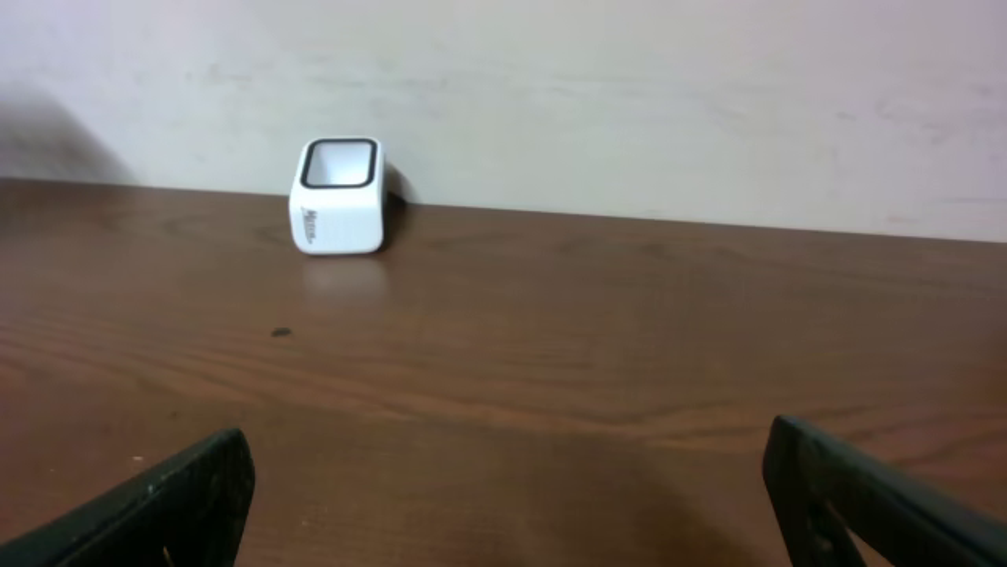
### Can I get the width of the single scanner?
roughly 8.9 cm

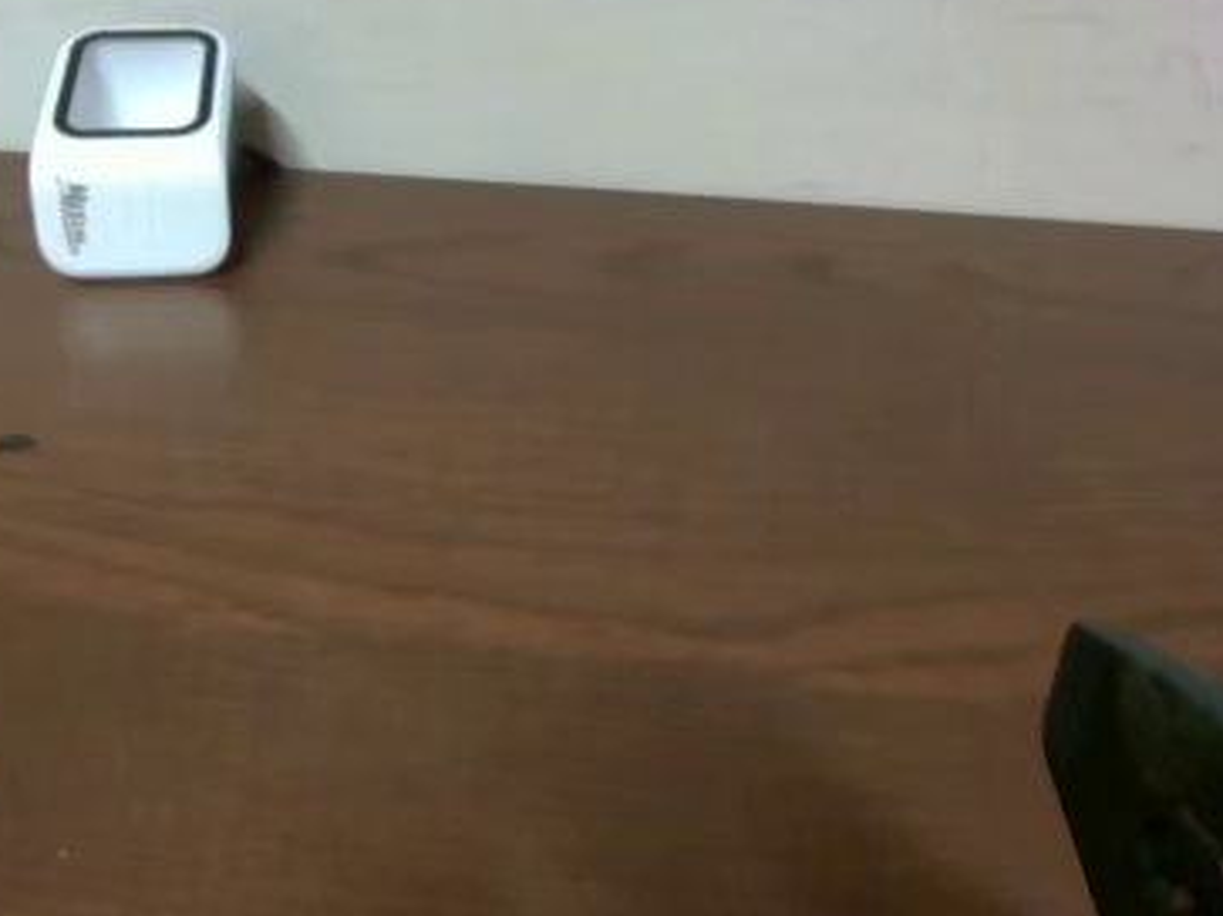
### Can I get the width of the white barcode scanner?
roughly 8.7 cm

